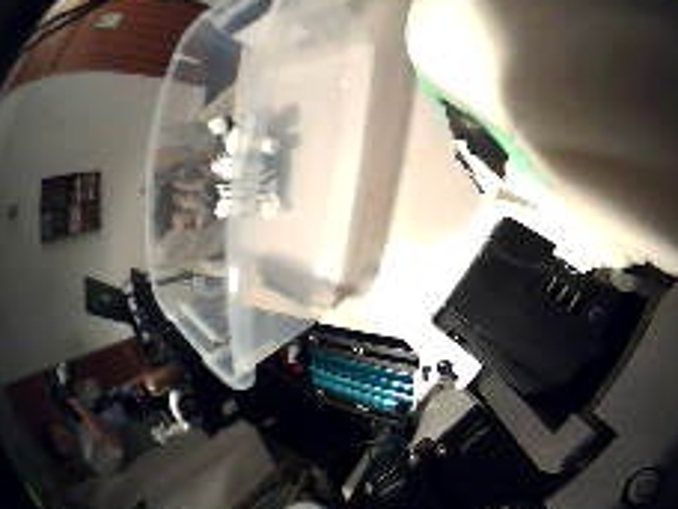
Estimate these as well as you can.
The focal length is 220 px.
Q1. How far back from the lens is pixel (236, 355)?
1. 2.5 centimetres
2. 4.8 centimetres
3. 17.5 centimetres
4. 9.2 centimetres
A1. 3.

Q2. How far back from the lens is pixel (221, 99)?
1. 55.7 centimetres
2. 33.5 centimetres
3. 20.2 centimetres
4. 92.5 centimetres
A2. 2.

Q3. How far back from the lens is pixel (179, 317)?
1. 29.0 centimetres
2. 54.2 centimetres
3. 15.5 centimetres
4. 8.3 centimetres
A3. 1.

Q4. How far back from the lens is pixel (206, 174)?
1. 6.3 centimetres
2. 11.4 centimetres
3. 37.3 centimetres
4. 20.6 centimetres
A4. 3.

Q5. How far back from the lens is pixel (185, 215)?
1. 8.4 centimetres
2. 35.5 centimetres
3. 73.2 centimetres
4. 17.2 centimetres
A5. 2.

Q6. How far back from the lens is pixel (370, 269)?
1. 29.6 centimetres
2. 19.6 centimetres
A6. 1.

